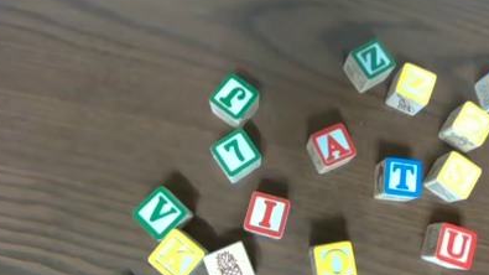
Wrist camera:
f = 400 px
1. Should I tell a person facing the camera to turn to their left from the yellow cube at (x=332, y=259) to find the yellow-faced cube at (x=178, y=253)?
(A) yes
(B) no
B
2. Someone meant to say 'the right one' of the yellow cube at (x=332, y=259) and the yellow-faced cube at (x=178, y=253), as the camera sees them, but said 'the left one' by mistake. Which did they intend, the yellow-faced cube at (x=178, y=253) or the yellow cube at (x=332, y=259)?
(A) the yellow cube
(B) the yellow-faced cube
A
